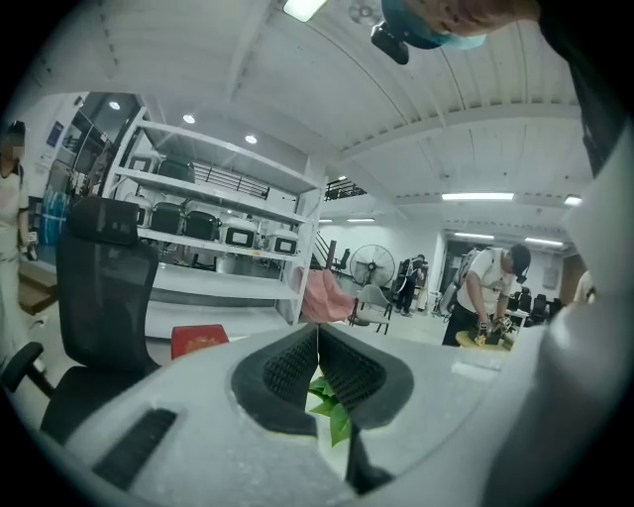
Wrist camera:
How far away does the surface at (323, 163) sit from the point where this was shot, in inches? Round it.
Around 88 inches.
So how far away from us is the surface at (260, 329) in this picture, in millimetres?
Around 1549 millimetres.
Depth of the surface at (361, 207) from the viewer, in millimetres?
Around 4862 millimetres.
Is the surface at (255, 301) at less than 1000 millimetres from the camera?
No.
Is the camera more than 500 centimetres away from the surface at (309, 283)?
No.
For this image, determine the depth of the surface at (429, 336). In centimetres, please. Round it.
Around 227 centimetres.
